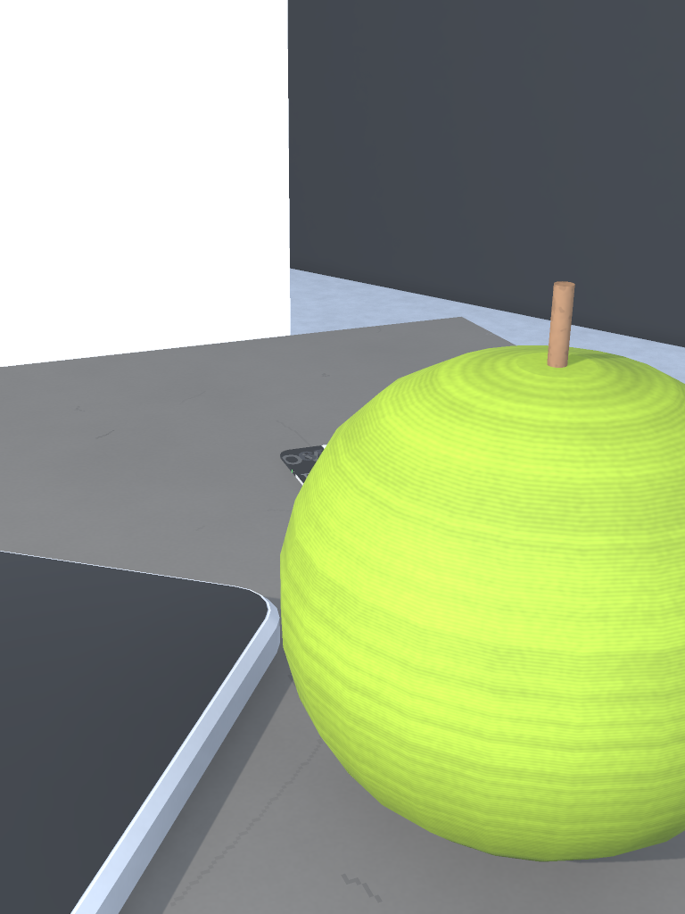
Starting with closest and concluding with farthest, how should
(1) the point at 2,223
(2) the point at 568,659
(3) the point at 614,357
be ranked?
(2) the point at 568,659 < (3) the point at 614,357 < (1) the point at 2,223

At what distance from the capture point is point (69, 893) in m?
0.13

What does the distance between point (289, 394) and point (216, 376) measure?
1.10 inches

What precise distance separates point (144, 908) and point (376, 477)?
0.06 metres

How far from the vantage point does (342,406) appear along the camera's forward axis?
0.31 meters

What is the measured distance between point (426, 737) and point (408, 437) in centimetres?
3.4

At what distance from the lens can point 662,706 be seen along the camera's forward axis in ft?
0.38

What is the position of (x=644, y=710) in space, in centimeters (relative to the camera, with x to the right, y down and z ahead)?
(3.2, 2.7, 11.5)

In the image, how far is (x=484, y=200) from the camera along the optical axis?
3.71 meters

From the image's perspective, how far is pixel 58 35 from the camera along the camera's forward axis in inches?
19.81

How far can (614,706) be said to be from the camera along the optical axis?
0.12 metres

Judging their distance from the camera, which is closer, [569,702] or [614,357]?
[569,702]

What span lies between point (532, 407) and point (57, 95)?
0.45 m

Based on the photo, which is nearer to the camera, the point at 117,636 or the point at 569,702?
the point at 569,702

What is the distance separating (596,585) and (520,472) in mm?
15

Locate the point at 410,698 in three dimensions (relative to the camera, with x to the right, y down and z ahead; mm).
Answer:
(7, 26, 120)

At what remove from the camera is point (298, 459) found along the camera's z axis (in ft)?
0.89

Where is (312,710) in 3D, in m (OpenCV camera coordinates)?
(-0.004, 0.032, 0.137)

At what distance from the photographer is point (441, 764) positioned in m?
0.12

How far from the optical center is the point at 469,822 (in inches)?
4.97

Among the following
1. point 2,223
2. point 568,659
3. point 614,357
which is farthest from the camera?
point 2,223
